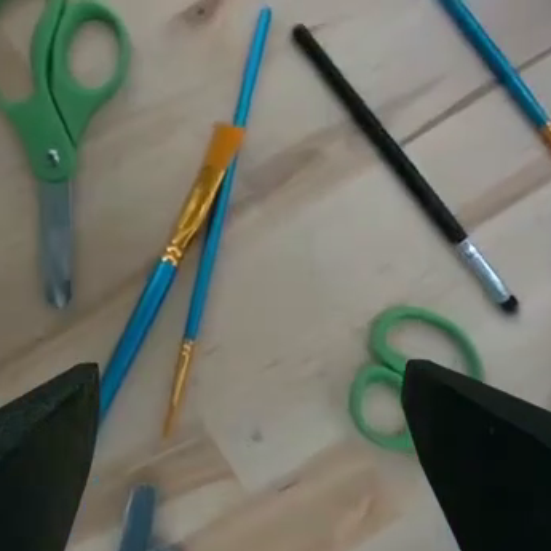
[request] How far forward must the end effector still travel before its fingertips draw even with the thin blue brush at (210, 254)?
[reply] 9.7 cm.
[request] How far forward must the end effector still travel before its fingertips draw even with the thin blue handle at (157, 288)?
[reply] 9.0 cm.
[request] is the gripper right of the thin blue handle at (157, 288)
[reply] Yes.
